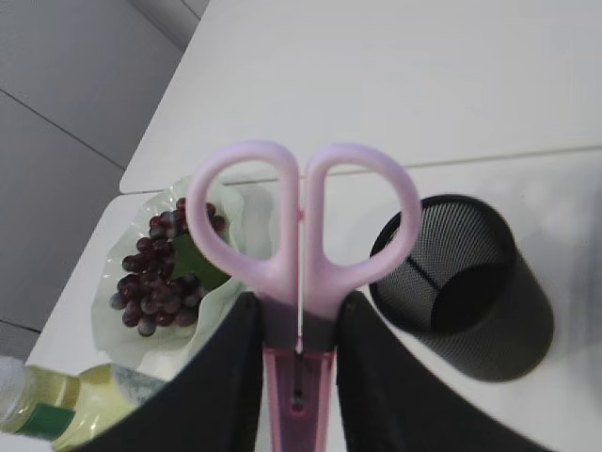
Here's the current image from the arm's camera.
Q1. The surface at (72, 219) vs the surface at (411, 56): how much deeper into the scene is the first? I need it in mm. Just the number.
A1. 554

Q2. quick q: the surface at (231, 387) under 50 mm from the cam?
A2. no

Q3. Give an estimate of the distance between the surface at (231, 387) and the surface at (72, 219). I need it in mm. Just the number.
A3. 1109

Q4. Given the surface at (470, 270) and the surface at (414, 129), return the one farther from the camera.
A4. surface at (414, 129)

